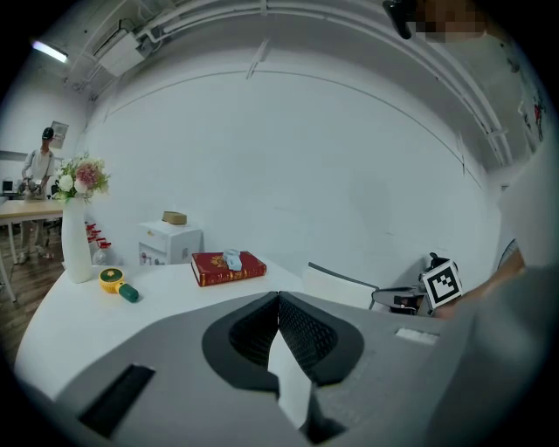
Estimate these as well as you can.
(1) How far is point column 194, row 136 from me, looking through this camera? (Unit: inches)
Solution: 30.7 in.
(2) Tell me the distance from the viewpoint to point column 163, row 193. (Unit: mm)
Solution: 821 mm.
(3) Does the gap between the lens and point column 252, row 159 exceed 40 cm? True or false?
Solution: True.
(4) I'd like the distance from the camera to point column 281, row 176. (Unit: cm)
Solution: 78.3 cm.
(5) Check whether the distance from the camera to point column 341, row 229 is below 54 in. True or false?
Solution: True.
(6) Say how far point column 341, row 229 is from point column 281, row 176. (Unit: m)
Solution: 0.498 m.
